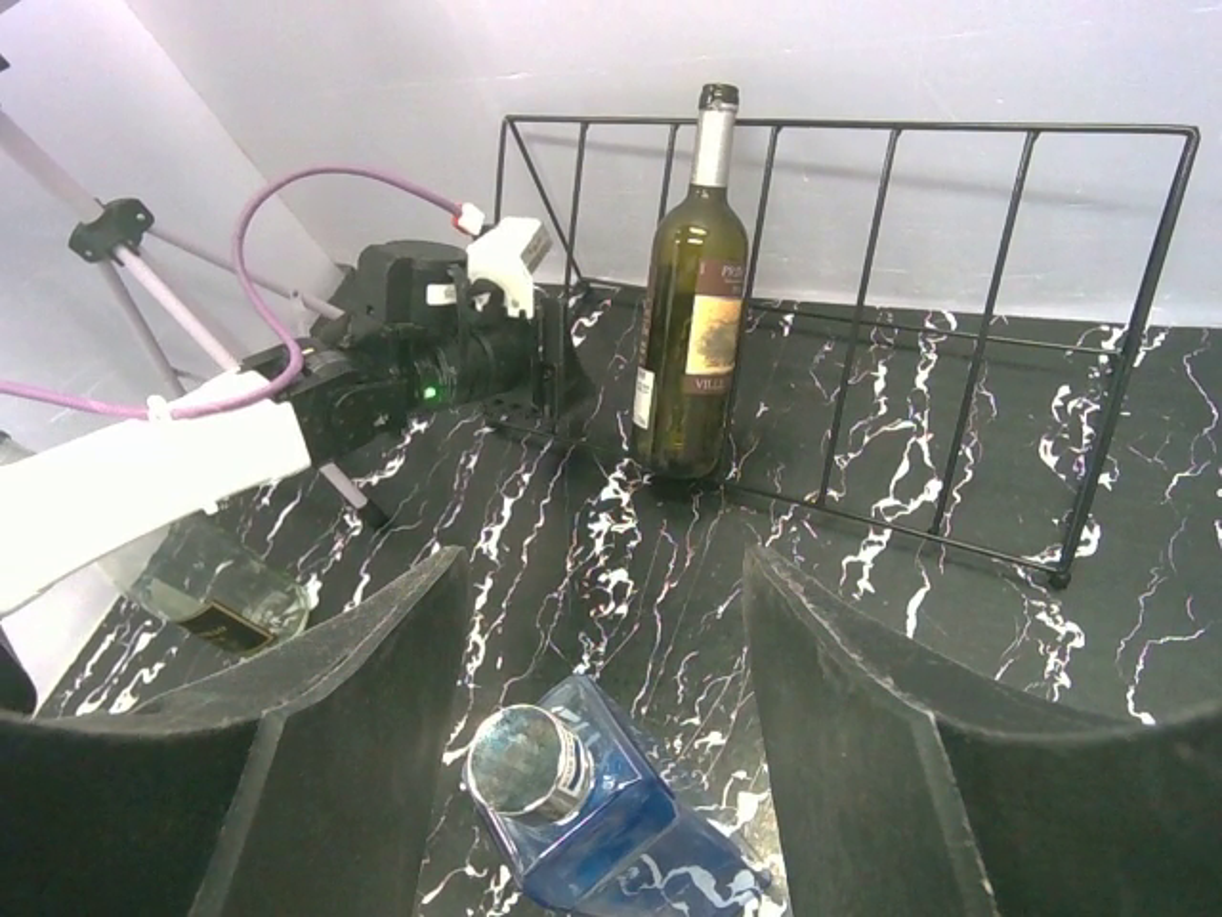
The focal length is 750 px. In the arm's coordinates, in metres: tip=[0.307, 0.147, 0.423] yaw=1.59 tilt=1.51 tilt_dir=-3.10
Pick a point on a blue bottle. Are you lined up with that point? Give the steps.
Blue bottle: pixel (596, 839)
Going straight down, the gripper lands at: (810, 872)
Offset right in the picture ~ -0.049 m
Offset up in the picture ~ -0.023 m, after correcting for the viewing angle (in raw pixels, the point is above the landing spot)
Picture right, in the arm's axes = (cos(yaw), sin(yaw)) = (cos(1.59), sin(1.59)) = (-0.019, 1.000)
Picture up, in the arm's axes = (-sin(yaw), cos(yaw)) = (-1.000, -0.019)
Move = offset right * picture right + offset up * picture up = -0.049 * (-0.019, 1.000) + (-0.023) * (-1.000, -0.019) = (0.024, -0.049) m
Goal = tip + move = (0.307, 0.147) + (0.024, -0.049) = (0.331, 0.098) m
Length of the move = sqrt(0.024**2 + (-0.049)**2) = 0.055 m
Lined up (within 0.02 m)? 0.055 >= 0.02, so no
